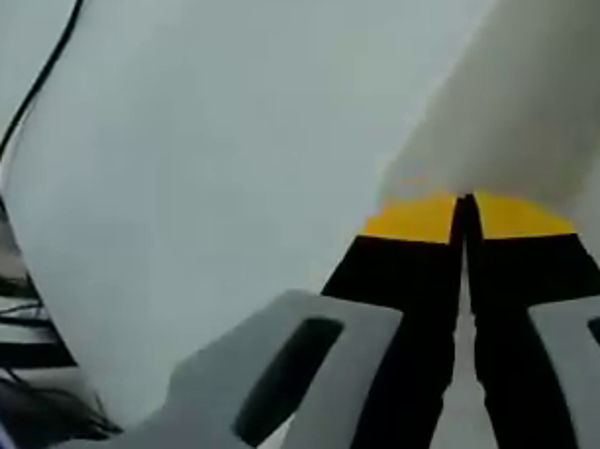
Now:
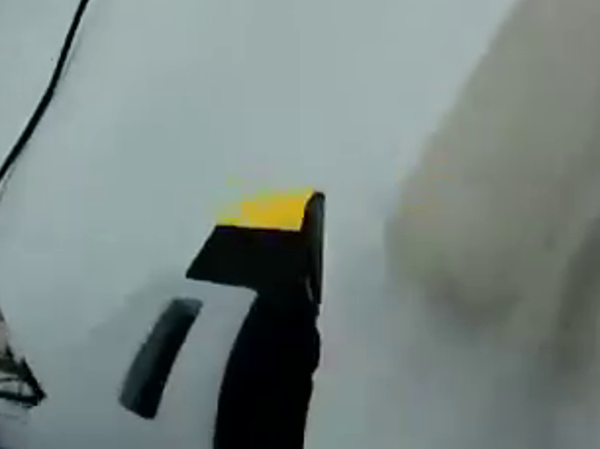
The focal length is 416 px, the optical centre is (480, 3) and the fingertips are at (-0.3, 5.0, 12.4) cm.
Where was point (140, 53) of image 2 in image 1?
out of view
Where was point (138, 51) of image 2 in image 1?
out of view
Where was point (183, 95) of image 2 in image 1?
[193, 40]
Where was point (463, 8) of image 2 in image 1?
out of view
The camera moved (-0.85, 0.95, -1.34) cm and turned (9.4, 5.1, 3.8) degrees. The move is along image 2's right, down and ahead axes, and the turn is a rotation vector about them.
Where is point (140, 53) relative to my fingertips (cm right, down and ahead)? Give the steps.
Match in image 1: out of view, so can't triangulate
Depth ≈ 20.4 cm
Right of the camera ≈ -22.4 cm
Down from the camera ≈ 3.3 cm
From the fingertips = (right, down, depth) - fingertips = (-22.4, 3.3, 20.4) - (-0.3, 5.0, 12.4) = (-22.1, -1.7, 8.0) cm
Would closing now pinch that exact spot? no
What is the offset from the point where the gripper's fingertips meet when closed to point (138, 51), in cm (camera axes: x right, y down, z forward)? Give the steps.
Match in image 1: out of view, so can't triangulate
Depth ≈ 20.5 cm
Right of the camera ≈ -22.7 cm
Down from the camera ≈ 3.2 cm
From the fingertips = (right, down, depth) - fingertips = (-22.7, 3.2, 20.5) - (-0.3, 5.0, 12.4) = (-22.4, -1.8, 8.1) cm
Would closing now pinch that exact spot? no
